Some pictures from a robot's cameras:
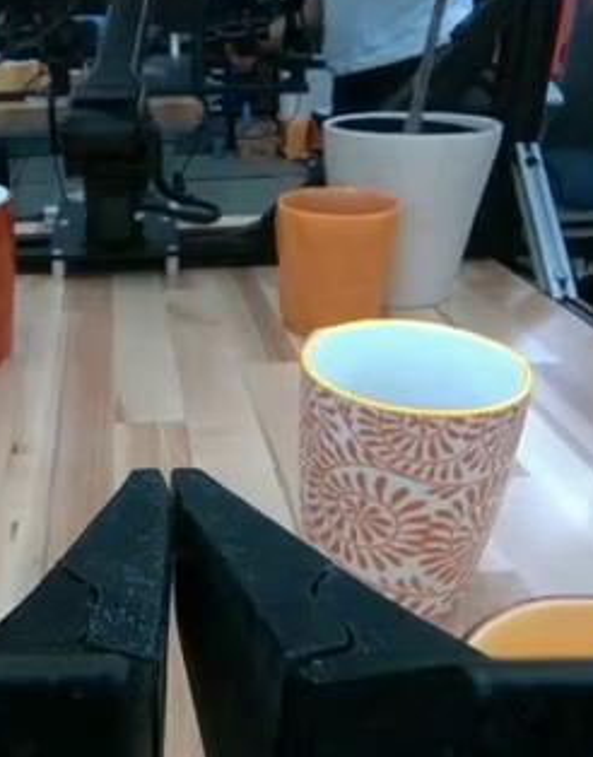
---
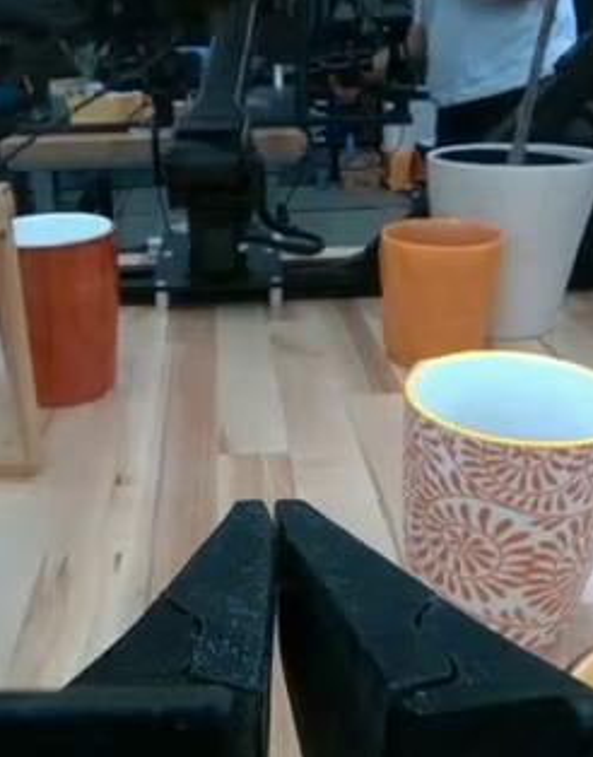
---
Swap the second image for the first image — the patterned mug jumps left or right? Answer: left
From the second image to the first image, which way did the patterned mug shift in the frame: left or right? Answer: left
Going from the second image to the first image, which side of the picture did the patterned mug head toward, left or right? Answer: left
